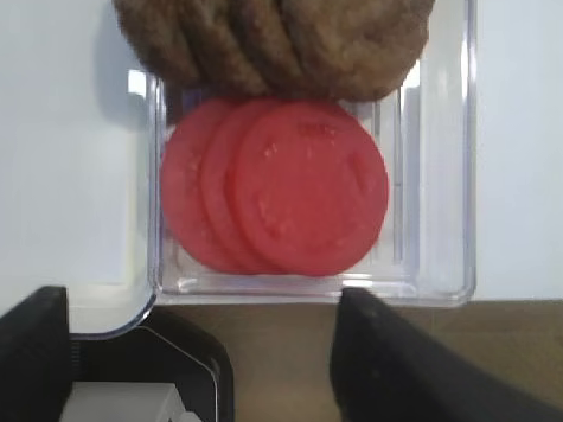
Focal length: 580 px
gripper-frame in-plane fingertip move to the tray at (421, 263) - 10.7 centimetres to the right; 6.0 centimetres down.
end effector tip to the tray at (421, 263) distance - 19.2 centimetres.
